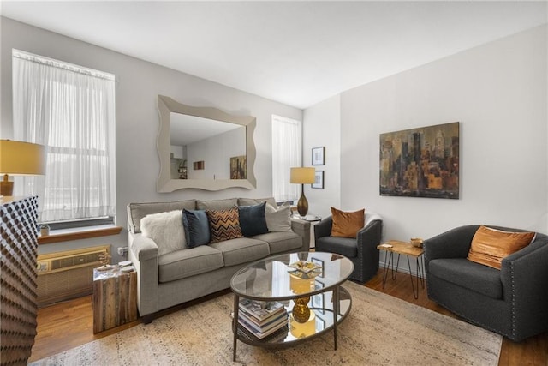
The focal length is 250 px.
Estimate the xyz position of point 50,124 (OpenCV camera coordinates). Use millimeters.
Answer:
(-2210, -575, 2459)

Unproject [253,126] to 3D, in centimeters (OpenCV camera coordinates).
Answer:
(-34, -92, 406)

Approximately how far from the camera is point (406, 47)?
268 cm

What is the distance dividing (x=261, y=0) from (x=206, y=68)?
140 centimetres

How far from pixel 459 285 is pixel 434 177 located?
130 cm

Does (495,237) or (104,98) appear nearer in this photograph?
(495,237)

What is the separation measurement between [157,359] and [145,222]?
124cm

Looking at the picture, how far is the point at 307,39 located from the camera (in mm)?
2531

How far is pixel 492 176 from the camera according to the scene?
2.59 m

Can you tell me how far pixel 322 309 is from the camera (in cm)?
208

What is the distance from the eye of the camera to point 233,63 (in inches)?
120

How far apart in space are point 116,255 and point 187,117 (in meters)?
1.89

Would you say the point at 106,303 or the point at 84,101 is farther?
the point at 84,101

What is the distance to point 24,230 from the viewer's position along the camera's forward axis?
1.41 m

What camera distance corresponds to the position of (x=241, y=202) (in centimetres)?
362

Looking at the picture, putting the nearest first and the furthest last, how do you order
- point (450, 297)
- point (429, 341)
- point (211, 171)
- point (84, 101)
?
point (429, 341), point (450, 297), point (84, 101), point (211, 171)

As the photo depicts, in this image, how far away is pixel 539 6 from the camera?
2.07 m

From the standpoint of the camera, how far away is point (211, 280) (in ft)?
8.18

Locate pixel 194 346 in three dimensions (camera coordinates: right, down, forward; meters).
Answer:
(-0.58, 1.21, 1.84)

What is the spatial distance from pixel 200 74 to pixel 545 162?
3.86 m

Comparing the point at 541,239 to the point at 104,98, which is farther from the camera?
the point at 104,98

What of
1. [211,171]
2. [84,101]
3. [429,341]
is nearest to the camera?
[429,341]

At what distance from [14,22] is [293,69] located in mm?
2776
